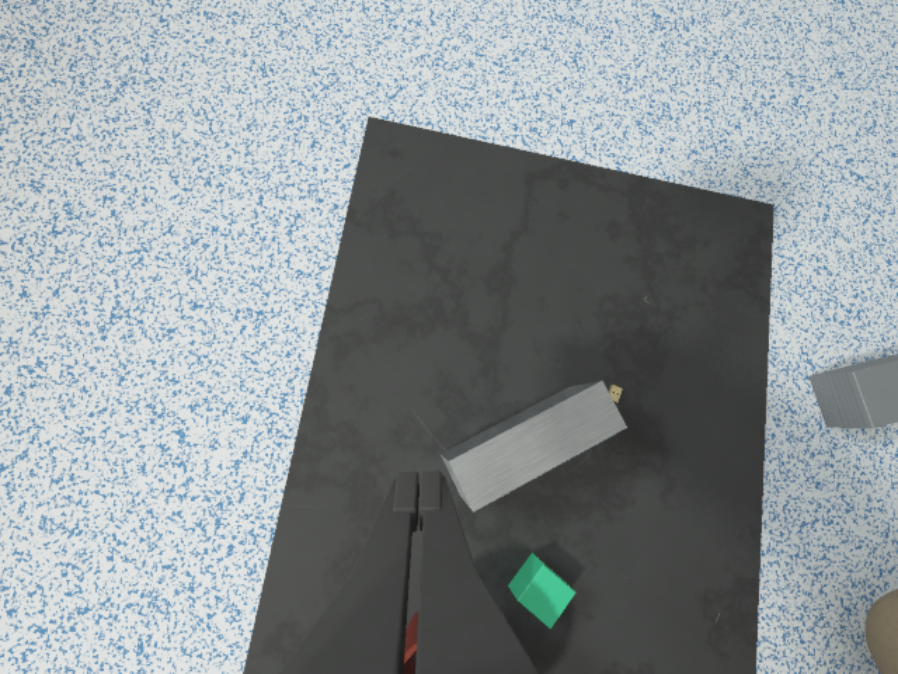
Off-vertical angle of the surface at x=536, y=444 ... 90°
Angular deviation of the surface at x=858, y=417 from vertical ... 0°
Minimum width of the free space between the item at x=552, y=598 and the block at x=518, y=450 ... 59 millimeters
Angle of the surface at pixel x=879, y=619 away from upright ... 26°
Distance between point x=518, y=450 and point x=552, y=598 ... 107 millimeters
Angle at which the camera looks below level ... 78°
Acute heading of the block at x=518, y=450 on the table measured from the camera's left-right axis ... 26°
